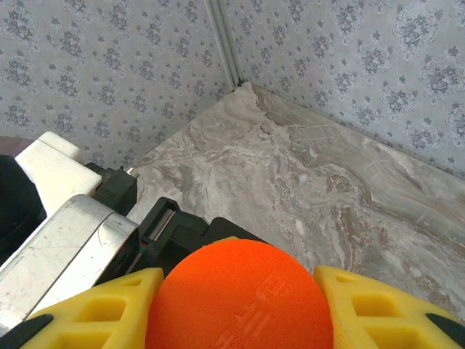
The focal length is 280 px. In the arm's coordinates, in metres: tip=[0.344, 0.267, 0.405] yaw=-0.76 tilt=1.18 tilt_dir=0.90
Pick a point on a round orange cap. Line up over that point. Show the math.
Round orange cap: at (240, 294)
Spot straight below the gripper: (236, 282)
Offset right in the picture ≈ 0.005 m
Offset up in the picture ≈ -0.009 m
Picture right, in the arm's axes = (cos(yaw), sin(yaw)) = (cos(-0.76), sin(-0.76)) = (0.725, -0.689)
Picture up, in the arm's axes = (-sin(yaw), cos(yaw)) = (0.689, 0.725)
Move = offset right · picture right + offset up · picture up = 0.005 · (0.725, -0.689) + (-0.009) · (0.689, 0.725) = (-0.003, -0.010) m
Target = tip + move = (0.344, 0.267) + (-0.003, -0.010) = (0.341, 0.257) m
Distance to move = √((-0.003)² + (-0.010)²) = 0.010 m
Lined up before the move (within 0.02 m)? 0.010 < 0.02, so yes
